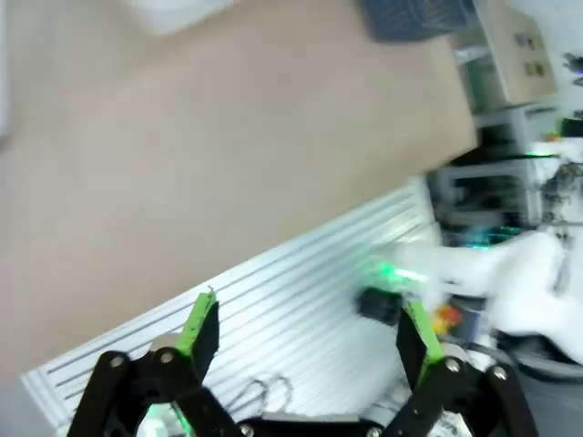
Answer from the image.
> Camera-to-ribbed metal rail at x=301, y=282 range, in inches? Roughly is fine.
28
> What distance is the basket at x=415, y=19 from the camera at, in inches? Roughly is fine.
19
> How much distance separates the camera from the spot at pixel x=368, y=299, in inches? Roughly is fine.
30
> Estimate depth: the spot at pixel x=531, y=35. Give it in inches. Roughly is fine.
98
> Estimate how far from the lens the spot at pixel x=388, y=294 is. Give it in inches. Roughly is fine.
30
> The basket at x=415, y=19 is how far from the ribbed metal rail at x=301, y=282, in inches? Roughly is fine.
23
